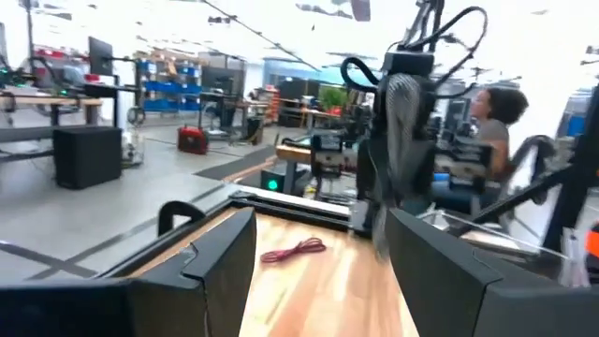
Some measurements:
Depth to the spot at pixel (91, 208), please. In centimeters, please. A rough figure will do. 265
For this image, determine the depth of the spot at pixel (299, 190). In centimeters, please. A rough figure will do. 227
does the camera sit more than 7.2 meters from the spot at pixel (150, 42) no
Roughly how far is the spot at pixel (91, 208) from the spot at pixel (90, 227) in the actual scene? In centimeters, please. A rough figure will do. 41
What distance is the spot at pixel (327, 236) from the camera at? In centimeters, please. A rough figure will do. 69
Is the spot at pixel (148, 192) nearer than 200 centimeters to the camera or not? no
